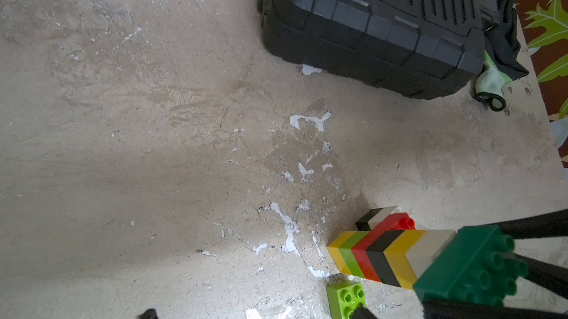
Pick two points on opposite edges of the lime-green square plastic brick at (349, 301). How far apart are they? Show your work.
True size ≈ 3.6 cm
Opposite edges: (329, 305), (365, 299)
Apparent size = √((365 - 329)² + (305 - 299)²) = 36 px
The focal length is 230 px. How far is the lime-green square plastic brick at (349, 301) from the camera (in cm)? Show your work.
Distance = focal length · true size / apparent size = 230 · 3.6 / 36 = 23.0 cm
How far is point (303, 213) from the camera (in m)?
0.252
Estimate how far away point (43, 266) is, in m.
0.176
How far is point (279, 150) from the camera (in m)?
0.255
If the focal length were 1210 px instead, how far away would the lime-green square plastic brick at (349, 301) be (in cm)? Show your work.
Distance = focal length · true size / apparent size = 1210 · 3.6 / 36 = 121.0 cm
